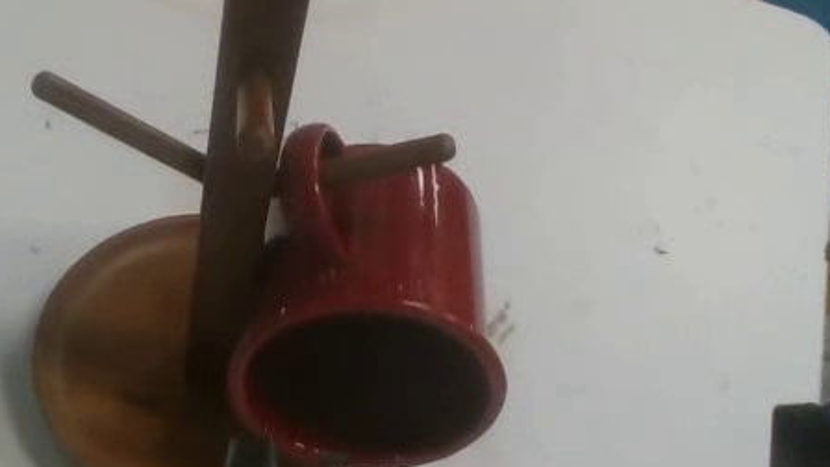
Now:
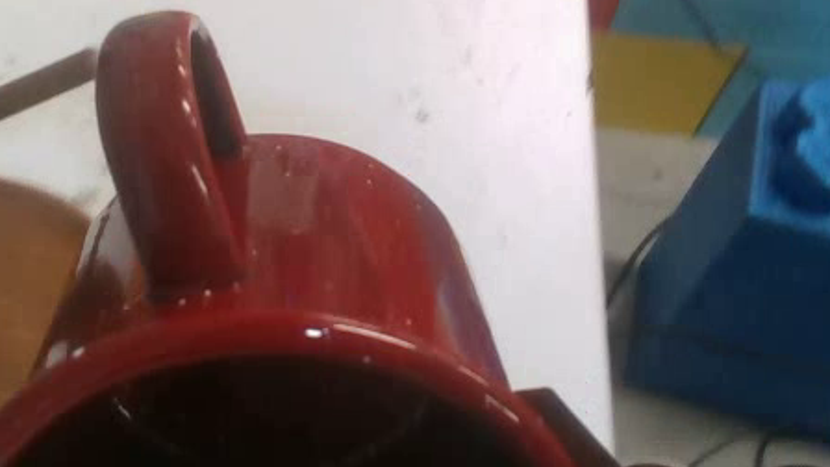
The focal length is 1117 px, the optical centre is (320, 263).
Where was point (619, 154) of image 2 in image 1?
hidden
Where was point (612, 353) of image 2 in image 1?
out of view
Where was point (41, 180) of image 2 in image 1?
hidden
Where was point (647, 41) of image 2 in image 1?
out of view
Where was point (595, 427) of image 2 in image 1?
out of view
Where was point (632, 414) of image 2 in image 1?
out of view
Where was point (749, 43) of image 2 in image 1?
out of view
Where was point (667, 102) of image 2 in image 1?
out of view
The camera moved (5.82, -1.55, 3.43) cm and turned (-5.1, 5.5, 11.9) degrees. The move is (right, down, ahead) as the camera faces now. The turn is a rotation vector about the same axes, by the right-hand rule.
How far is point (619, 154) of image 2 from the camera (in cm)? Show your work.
Match in image 1: hidden, so can't triangulate
Depth by eye: about 128.5 cm
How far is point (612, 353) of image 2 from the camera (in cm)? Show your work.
Match in image 1: out of view, so can't triangulate
Depth by eye: about 114.8 cm
